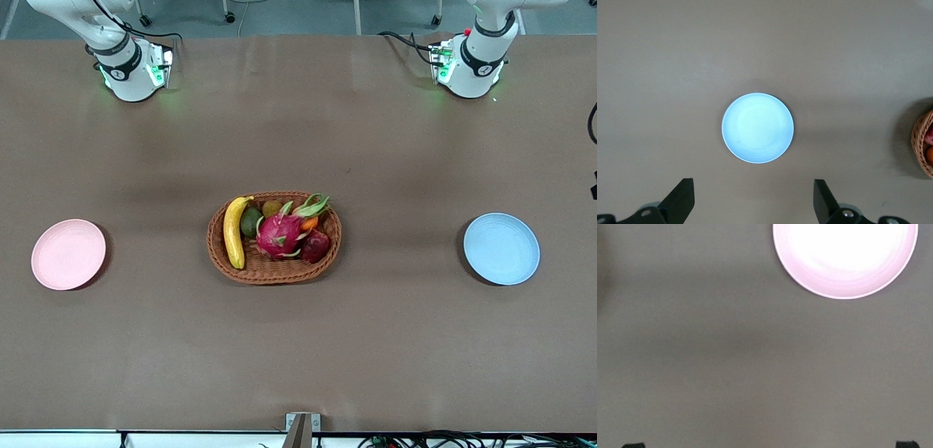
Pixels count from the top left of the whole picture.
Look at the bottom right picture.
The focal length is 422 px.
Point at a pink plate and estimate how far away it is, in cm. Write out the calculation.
Position in the image: (846, 224)
Endpoints: (772, 226), (918, 226)
Apparent size = 918 - 772 = 146 px
Real size ≈ 20.0 cm
Distance = focal length × real size / apparent size = 422 × 20.0 / 146 = 57.8 cm
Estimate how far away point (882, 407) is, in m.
0.656
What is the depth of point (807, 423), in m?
0.664
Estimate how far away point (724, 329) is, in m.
0.634
